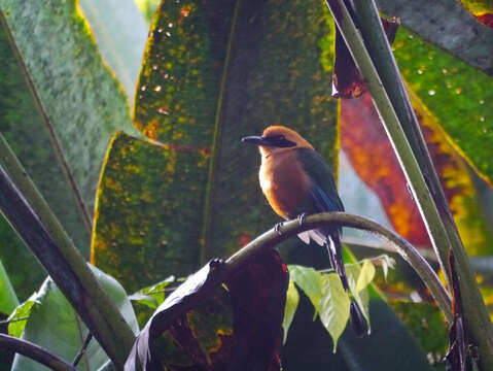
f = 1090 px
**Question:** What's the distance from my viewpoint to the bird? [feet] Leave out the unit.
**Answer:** 7

